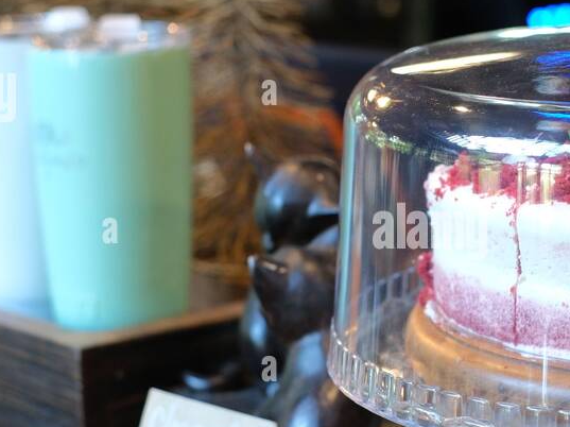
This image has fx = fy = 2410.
Quick check: width of the mint green travel tumbler at (113,169), in meters?

0.08

Could you tell me how long the mint green travel tumbler at (113,169) is in the real world, in meters?

0.16

How far off is the mint green travel tumbler at (113,169) from whoever took this picture, in meters?

1.27

